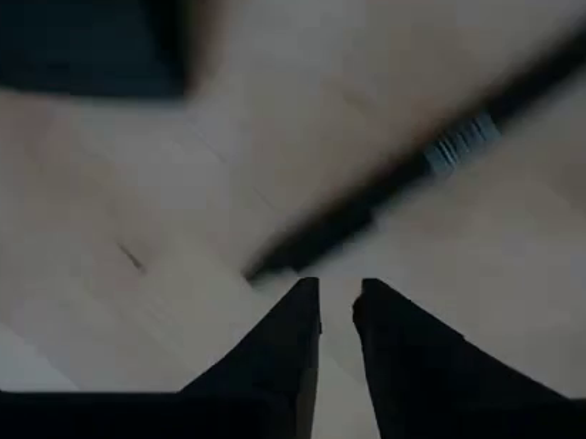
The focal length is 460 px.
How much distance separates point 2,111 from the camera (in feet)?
0.492

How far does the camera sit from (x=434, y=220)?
129 millimetres

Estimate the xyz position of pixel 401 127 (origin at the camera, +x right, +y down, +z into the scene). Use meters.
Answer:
(0.029, -0.025, 0.122)

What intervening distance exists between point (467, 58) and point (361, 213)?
0.050 m

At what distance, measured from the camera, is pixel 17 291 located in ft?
0.564

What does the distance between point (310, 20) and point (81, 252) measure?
107 mm

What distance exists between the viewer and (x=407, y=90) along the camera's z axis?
0.119m

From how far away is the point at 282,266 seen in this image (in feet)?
0.480

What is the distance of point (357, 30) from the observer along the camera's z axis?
117mm

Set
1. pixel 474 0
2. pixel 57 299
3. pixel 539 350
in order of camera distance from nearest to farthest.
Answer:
pixel 474 0 < pixel 539 350 < pixel 57 299

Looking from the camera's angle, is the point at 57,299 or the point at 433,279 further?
the point at 57,299

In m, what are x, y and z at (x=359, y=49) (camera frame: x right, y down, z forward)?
(0.017, -0.044, 0.118)

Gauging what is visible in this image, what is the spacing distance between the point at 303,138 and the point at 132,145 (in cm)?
5.4

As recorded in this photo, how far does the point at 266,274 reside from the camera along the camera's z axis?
0.148 meters

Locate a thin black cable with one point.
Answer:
[484,121]

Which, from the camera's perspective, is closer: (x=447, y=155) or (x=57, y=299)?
(x=447, y=155)

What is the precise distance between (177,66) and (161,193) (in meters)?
0.039

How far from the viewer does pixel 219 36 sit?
0.413 ft
